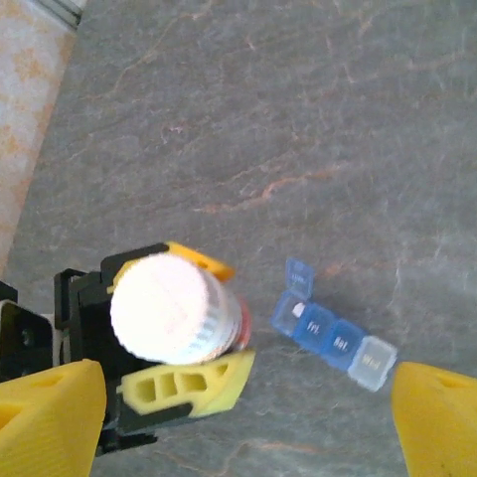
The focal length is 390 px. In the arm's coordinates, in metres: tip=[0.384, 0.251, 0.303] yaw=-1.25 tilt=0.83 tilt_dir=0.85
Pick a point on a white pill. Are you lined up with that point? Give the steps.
White pill: pixel (298, 311)
Spot straight below the gripper: (409, 343)
Offset right in the image ≈ -0.096 m
Offset up in the image ≈ 0.029 m
Image right, in the arm's axes = (cos(yaw), sin(yaw)) = (cos(-1.25), sin(-1.25)) = (0.315, -0.949)
Image up, in the arm's axes = (-sin(yaw), cos(yaw)) = (0.949, 0.315)
Move = offset right × image right + offset up × image up = -0.096 × (0.315, -0.949) + 0.029 × (0.949, 0.315) = (-0.003, 0.100) m
Target = tip + move = (0.384, 0.251) + (-0.003, 0.100) = (0.381, 0.351) m
Length of the move = √((-0.003)² + 0.100²) = 0.100 m
Lined up (within 0.02 m)? 0.100 ≥ 0.02, so no
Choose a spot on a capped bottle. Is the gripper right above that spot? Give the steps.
Capped bottle: pixel (170, 307)
Spot straight below the gripper: (409, 343)
Offset right in the image ≈ -0.051 m
Offset up in the image ≈ 0.020 m
Image right, in the arm's axes = (cos(yaw), sin(yaw)) = (cos(-1.25), sin(-1.25)) = (0.315, -0.949)
Image up, in the arm's axes = (-sin(yaw), cos(yaw)) = (0.949, 0.315)
Move = offset right × image right + offset up × image up = -0.051 × (0.315, -0.949) + 0.020 × (0.949, 0.315) = (0.003, 0.055) m
Target = tip + move = (0.384, 0.251) + (0.003, 0.055) = (0.387, 0.306) m
Length of the move = √(0.003² + 0.055²) = 0.055 m
Lined up (within 0.02 m)? 0.055 ≥ 0.02, so no
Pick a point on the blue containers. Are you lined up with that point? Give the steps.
Blue containers: pixel (333, 332)
Spot straight below the gripper: (409, 343)
Offset right in the image ≈ -0.060 m
Offset up in the image ≈ 0.009 m
Image right, in the arm's axes = (cos(yaw), sin(yaw)) = (cos(-1.25), sin(-1.25)) = (0.315, -0.949)
Image up, in the arm's axes = (-sin(yaw), cos(yaw)) = (0.949, 0.315)
Move = offset right × image right + offset up × image up = -0.060 × (0.315, -0.949) + 0.009 × (0.949, 0.315) = (-0.010, 0.060) m
Target = tip + move = (0.384, 0.251) + (-0.010, 0.060) = (0.374, 0.311) m
Length of the move = √((-0.010)² + 0.060²) = 0.061 m
Lined up (within 0.02 m)? 0.061 ≥ 0.02, so no
